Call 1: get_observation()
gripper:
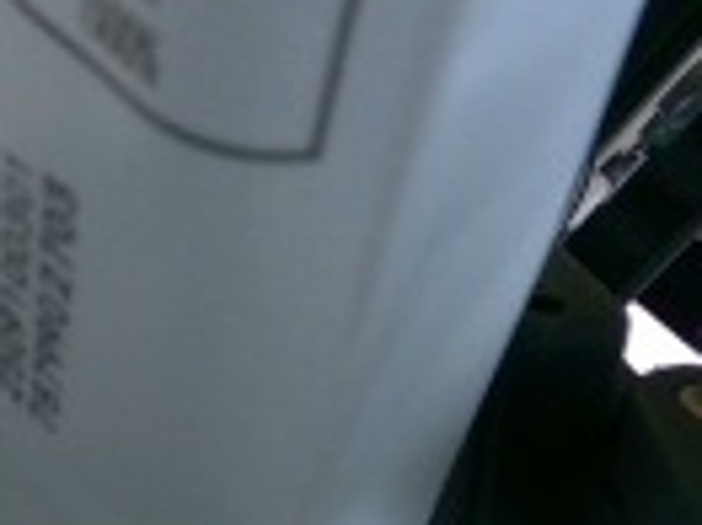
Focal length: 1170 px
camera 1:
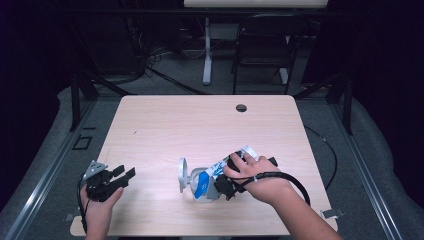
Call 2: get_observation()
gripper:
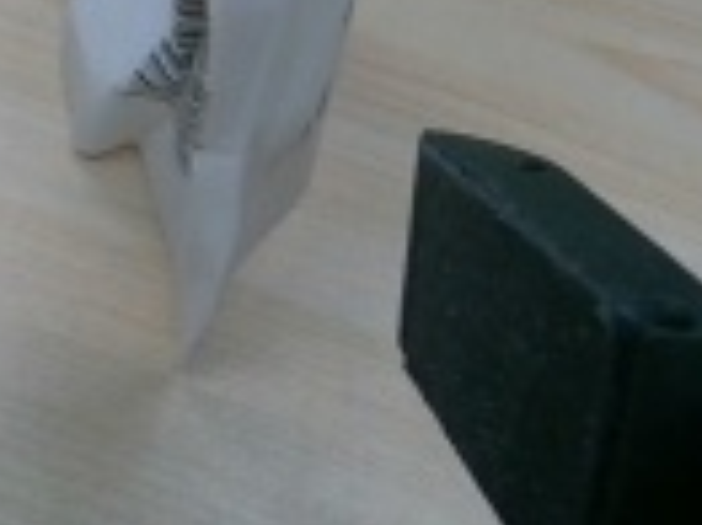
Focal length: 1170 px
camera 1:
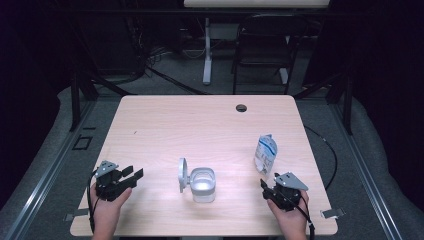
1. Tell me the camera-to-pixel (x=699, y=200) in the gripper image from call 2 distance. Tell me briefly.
Somewhere near 19.3 cm.
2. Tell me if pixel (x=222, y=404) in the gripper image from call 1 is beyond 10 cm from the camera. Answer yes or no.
no
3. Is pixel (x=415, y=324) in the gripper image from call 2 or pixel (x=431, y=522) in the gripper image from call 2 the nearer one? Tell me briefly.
Pixel (x=415, y=324) in the gripper image from call 2 is closer to the camera.
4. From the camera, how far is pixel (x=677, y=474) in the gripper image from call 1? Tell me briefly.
Pixel (x=677, y=474) in the gripper image from call 1 sits about 7.5 cm away.
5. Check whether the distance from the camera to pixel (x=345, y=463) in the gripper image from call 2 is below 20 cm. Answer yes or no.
yes
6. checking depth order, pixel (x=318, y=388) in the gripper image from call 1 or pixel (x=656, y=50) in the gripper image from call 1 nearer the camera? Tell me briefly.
Pixel (x=318, y=388) in the gripper image from call 1 is closer.
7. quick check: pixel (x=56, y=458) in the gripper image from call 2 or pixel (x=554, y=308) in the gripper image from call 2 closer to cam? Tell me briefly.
The nearer one is pixel (x=554, y=308) in the gripper image from call 2.
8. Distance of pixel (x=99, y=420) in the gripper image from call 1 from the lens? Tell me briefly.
Maybe 6.7 cm.
